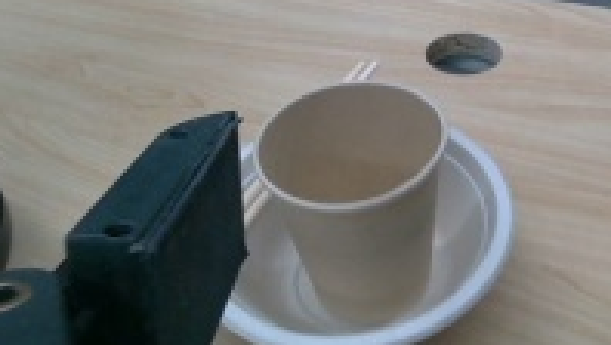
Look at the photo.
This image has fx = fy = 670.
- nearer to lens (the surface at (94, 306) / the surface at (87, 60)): surface at (94, 306)
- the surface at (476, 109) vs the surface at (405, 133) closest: surface at (405, 133)
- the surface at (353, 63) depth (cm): 44.1
